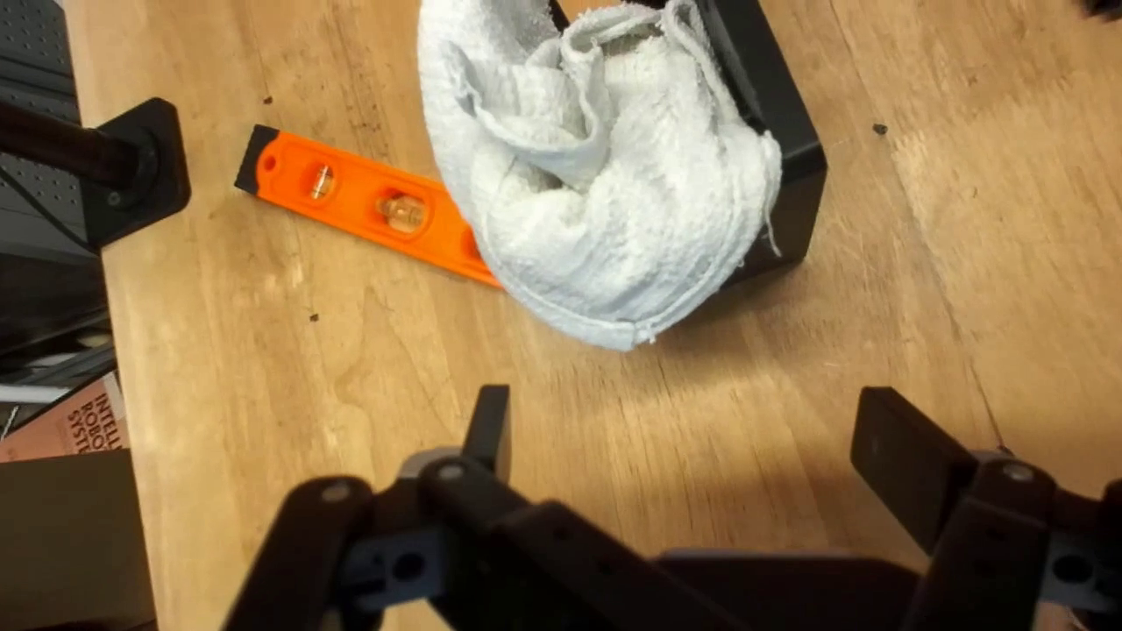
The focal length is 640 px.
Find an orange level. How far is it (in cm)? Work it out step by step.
Location: (391, 207)
Opposite edges: (365, 237), (391, 167)
Span in pixels = √((391 − 365)² + (237 − 167)²) = 75 px
True span ≈ 3.9 cm
Distance = focal length × true span ÷ span in pixels = 640 × 3.9 ÷ 75 = 33.3 cm
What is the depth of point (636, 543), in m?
0.30
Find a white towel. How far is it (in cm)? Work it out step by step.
Location: (609, 169)
Opposite edges: (442, 174), (779, 174)
Span in pixels = 779 − 442 = 337 px
True span ≈ 9.1 cm
Distance = focal length × true span ÷ span in pixels = 640 × 9.1 ÷ 337 = 17.3 cm
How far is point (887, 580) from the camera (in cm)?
9.0
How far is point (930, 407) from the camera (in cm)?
26.7
